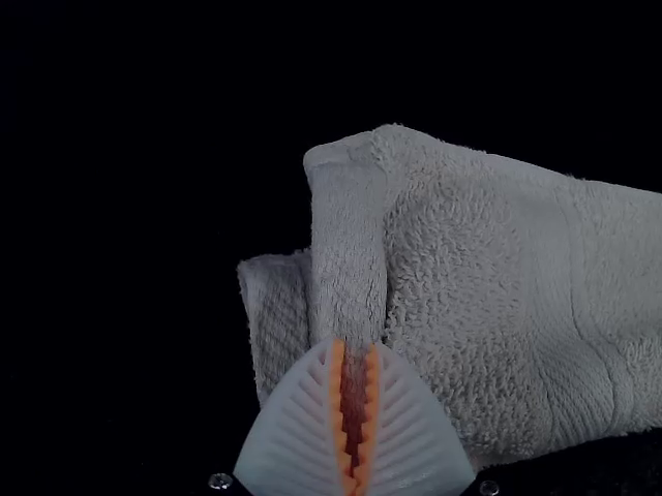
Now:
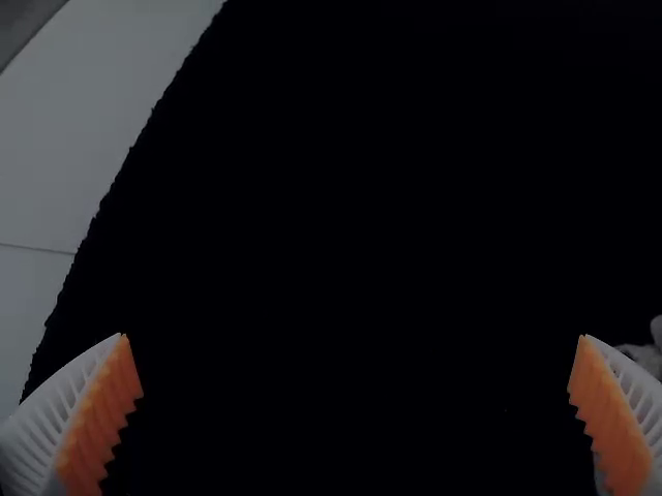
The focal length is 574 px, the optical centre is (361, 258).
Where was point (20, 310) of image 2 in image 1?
out of view
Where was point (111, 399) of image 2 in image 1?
on the gripper
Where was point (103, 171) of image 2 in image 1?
out of view
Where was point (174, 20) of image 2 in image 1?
out of view
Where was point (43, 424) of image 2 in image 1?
on the gripper
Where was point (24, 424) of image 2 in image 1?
on the gripper
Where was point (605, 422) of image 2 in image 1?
on the gripper
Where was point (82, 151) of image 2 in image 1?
out of view
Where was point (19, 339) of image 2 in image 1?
out of view
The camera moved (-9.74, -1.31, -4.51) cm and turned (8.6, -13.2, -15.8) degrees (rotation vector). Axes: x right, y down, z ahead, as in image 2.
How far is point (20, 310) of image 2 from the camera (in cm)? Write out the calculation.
Same point in image 1: out of view, so can't triangulate
Estimated depth: about 25.1 cm
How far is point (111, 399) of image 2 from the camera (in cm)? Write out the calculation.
Same point in image 1: it moves with the camera, so can't triangulate
Estimated depth: about 10.7 cm
